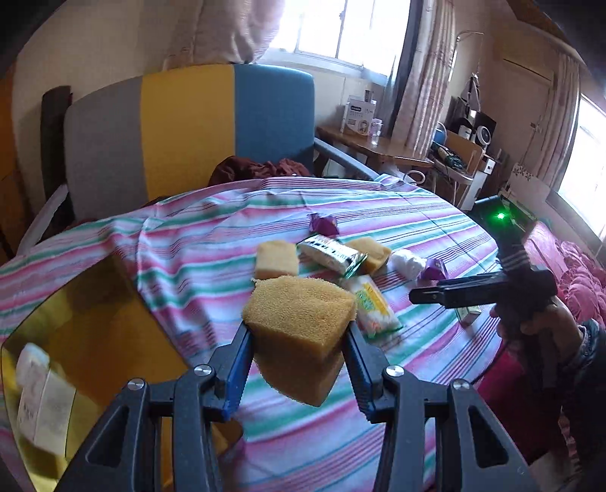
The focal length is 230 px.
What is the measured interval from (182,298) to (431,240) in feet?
1.670

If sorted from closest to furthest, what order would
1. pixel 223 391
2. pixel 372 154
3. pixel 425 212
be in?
pixel 223 391 → pixel 425 212 → pixel 372 154

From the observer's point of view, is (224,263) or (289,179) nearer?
(224,263)

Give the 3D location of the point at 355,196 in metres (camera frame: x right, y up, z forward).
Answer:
(0.146, 0.169, 0.561)

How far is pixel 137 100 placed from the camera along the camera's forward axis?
1.794 feet

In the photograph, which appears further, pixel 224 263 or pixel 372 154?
pixel 372 154

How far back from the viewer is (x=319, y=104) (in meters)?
1.137

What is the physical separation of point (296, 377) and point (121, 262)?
266 millimetres

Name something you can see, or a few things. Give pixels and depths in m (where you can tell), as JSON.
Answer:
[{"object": "open gold-lined box", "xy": [95, 321]}, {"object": "colour-block armchair", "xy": [189, 132], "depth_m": 0.711}, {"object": "yellow sponge block", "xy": [303, 303], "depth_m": 0.112}]

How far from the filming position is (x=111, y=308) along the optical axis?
0.236 metres

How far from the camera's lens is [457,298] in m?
0.175

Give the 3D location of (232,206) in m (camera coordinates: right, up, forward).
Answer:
(-0.122, 0.108, 0.416)

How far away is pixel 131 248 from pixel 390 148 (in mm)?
1261

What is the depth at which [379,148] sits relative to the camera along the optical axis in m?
0.999

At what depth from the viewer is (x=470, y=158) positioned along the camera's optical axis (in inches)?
59.98

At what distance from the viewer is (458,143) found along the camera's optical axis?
1.543 metres

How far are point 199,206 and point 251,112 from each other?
2.034 ft

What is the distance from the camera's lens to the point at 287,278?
0.126 metres
